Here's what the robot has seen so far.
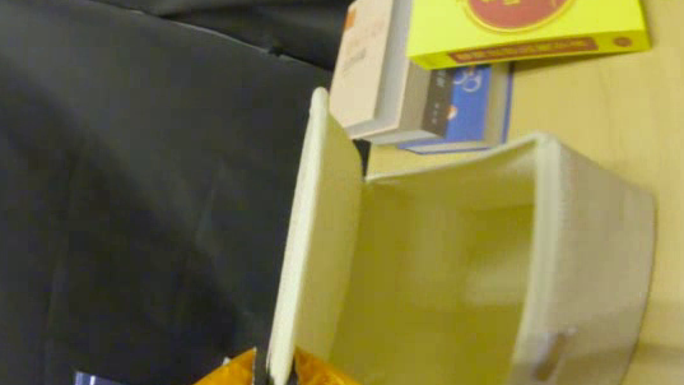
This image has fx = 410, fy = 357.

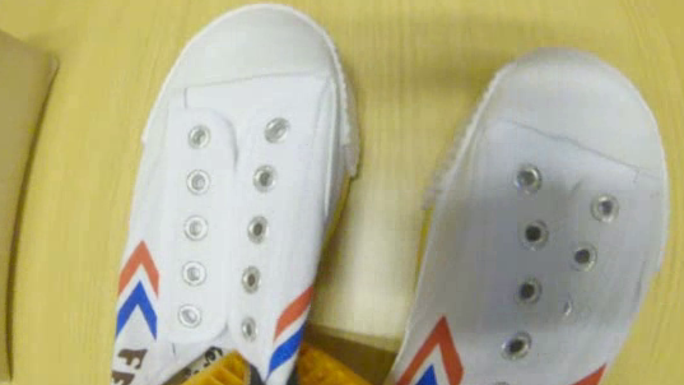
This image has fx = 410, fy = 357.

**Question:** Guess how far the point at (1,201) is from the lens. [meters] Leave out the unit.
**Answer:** 0.188

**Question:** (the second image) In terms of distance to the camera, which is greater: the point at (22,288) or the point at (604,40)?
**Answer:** point at (22,288)

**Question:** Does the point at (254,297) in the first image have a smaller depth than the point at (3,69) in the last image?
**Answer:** No.

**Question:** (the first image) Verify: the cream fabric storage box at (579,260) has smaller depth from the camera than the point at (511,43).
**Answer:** Yes.

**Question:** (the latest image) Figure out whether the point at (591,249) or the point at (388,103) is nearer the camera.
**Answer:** point at (591,249)

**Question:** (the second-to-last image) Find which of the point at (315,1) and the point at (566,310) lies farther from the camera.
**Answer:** point at (315,1)

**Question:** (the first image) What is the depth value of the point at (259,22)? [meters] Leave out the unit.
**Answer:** 0.848

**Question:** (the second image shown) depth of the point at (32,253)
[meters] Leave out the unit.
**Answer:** 0.194

